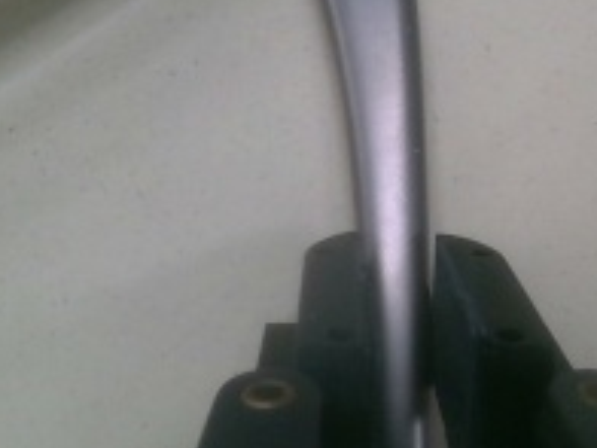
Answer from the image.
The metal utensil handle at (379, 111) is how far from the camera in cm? 10.4
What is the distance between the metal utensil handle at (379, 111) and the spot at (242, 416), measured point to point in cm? 5.7
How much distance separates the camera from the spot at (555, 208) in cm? 12.0
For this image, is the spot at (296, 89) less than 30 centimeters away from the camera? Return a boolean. true
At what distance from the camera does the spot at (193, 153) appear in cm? 11.9
